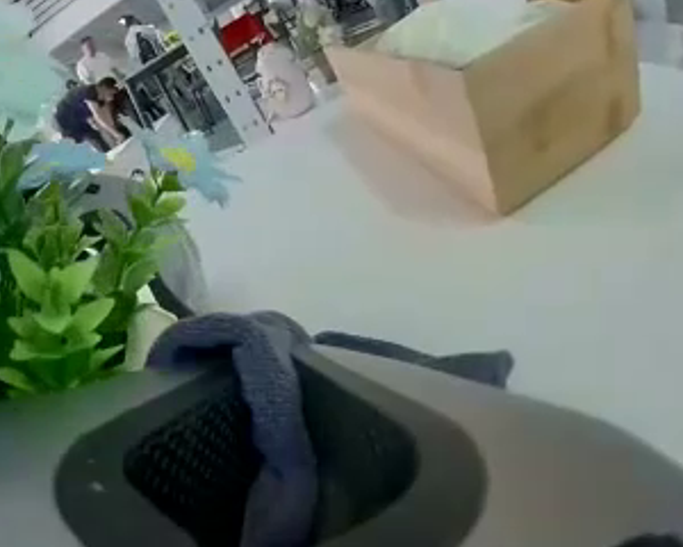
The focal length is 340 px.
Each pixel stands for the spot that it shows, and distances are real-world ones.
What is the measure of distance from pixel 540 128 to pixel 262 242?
19.5 cm

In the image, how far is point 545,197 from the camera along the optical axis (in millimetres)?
170

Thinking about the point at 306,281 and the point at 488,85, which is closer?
the point at 488,85

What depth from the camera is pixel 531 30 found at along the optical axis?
4.54 inches

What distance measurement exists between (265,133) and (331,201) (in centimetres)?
38.4

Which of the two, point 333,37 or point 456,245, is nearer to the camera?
point 456,245

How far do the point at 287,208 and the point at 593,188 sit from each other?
0.687ft

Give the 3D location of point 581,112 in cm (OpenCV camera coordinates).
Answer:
(12.6, -7.2, 14.8)

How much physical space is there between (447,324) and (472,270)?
0.03 meters

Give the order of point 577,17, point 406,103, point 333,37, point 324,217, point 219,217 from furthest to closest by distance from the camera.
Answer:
point 333,37
point 219,217
point 324,217
point 406,103
point 577,17

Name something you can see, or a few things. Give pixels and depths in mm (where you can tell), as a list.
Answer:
- box [497, 96]: 129 mm
- dark grey cloth [262, 438]

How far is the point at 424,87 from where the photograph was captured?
155 millimetres

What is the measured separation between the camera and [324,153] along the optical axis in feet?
1.04

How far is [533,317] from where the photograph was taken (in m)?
0.14

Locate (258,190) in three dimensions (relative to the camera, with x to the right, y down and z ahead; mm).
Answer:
(-82, -81, 328)

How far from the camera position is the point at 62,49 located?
15.066 ft

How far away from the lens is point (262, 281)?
224 millimetres

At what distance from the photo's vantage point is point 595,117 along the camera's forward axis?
0.15m
